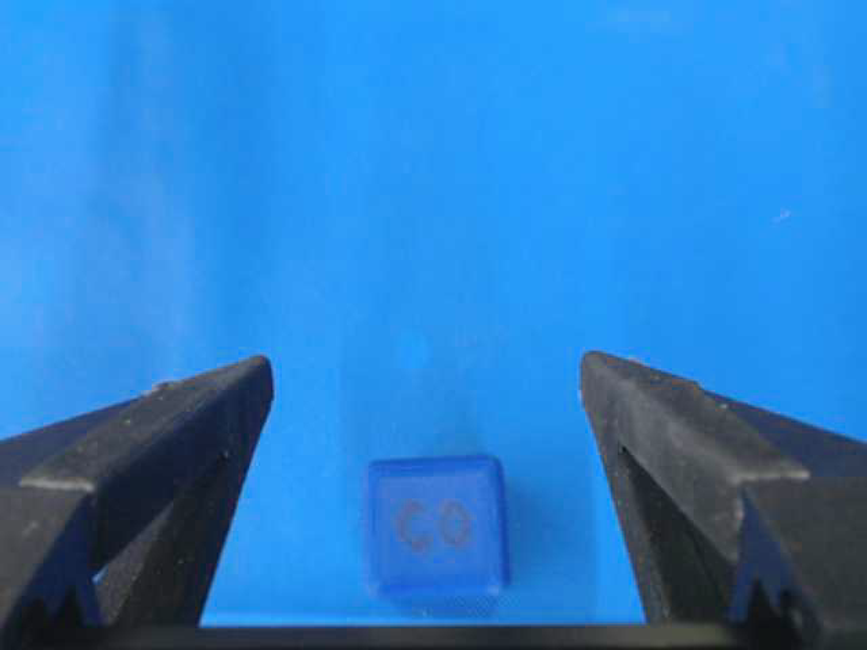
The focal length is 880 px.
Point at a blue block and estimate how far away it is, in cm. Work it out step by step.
Position in the image: (436, 526)
Opposite edges: (368, 537), (506, 531)
Apparent size = sqrt((506 - 368)^2 + (537 - 531)^2) = 138 px
Physical size: about 3.4 cm
Depth = focal length * physical size / apparent size = 880 * 3.4 / 138 = 21.7 cm
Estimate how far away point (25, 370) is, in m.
0.300
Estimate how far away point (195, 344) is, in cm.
30.2
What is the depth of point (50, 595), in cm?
8.7
